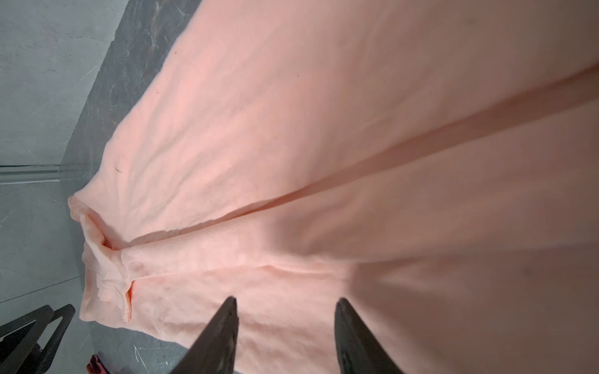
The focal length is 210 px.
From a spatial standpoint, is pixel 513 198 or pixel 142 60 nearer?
pixel 513 198

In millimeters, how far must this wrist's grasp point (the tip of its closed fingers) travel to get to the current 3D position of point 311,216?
43

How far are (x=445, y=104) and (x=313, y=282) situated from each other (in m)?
0.100

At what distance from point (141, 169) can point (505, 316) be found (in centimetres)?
28.2

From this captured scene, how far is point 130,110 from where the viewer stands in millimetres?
229

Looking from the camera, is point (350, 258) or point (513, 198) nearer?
point (513, 198)

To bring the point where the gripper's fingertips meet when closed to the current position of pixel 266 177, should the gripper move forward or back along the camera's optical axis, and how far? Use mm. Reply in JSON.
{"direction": "forward", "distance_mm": 32}

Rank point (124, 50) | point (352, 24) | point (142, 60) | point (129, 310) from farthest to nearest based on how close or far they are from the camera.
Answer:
point (129, 310)
point (124, 50)
point (142, 60)
point (352, 24)

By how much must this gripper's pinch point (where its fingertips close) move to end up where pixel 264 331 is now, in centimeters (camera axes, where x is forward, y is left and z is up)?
(5.3, 1.5, -4.4)

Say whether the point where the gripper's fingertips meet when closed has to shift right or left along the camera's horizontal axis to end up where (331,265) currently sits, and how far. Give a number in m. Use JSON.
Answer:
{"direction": "right", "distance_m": 0.025}

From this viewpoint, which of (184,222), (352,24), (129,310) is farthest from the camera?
(129,310)

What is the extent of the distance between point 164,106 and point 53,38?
22.3cm

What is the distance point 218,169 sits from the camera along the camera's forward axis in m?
0.147

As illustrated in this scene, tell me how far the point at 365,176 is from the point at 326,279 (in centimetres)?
5.7

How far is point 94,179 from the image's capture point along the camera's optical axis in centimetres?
31.2

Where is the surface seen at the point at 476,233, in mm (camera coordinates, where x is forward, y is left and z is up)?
(76, -69, -16)

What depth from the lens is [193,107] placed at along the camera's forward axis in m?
0.159

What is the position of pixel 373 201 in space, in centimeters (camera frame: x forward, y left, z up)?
(9.6, -3.9, -0.6)

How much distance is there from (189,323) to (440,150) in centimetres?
21.9

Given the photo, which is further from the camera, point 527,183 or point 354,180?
point 354,180

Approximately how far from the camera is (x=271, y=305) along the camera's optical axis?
0.141 metres

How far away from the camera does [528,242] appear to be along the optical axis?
6.9 centimetres

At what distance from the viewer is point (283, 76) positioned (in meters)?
0.112

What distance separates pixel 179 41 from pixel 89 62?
253 millimetres

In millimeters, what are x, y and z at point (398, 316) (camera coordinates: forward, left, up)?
(95, -51, -55)

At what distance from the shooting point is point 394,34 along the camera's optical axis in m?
0.083

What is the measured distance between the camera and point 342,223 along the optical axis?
10.6cm
